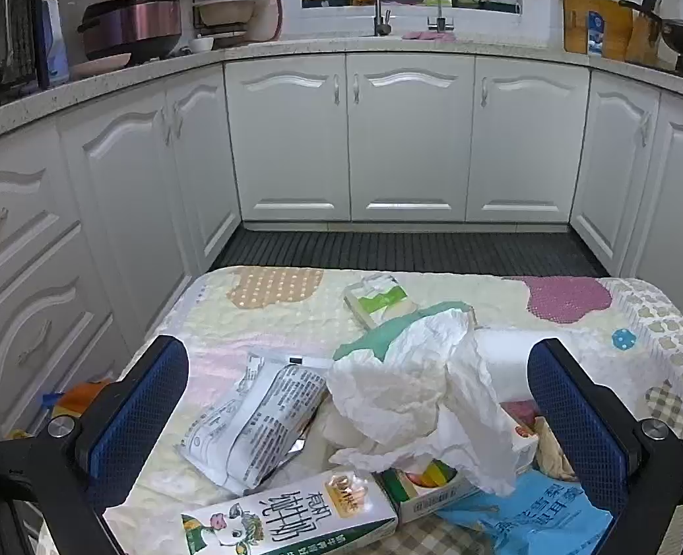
Input: Along the viewing direction, how far away is point 527,440? Give it in millimeters.
Output: 234 millimetres.
Input: Find out if point 191,183 is farther than 500 millimetres from the camera
Answer yes or no.
Output: Yes.
Input: Need depth of point 28,151 from the camera. Give it in millimeters.
Output: 505 millimetres.
